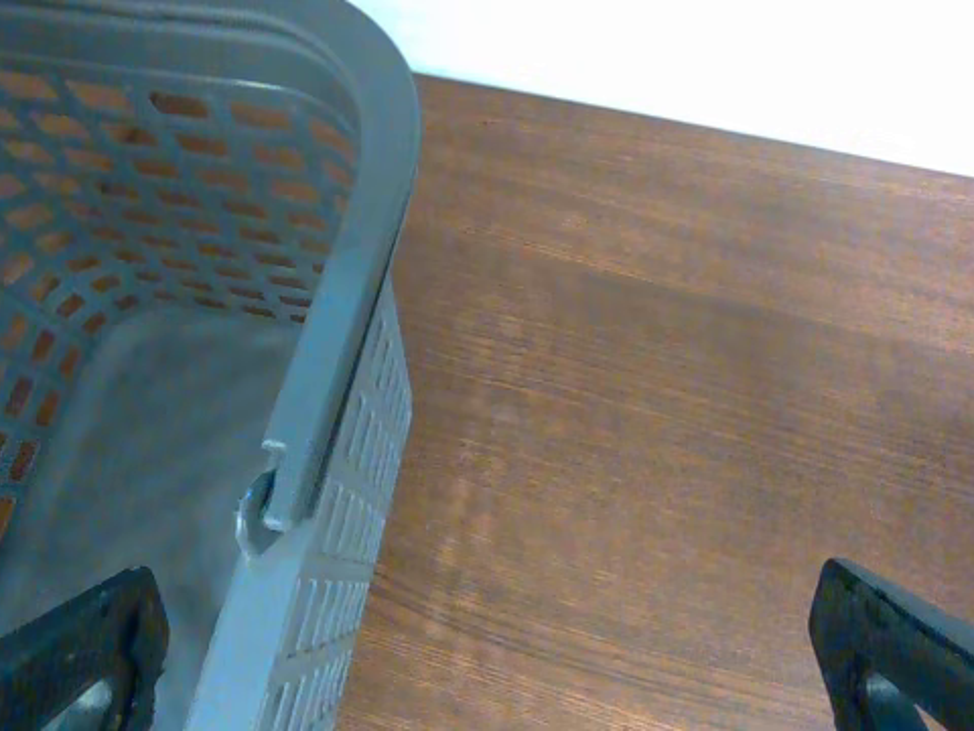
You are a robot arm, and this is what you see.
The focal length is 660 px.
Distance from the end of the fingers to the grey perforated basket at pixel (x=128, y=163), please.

31.2 centimeters away.

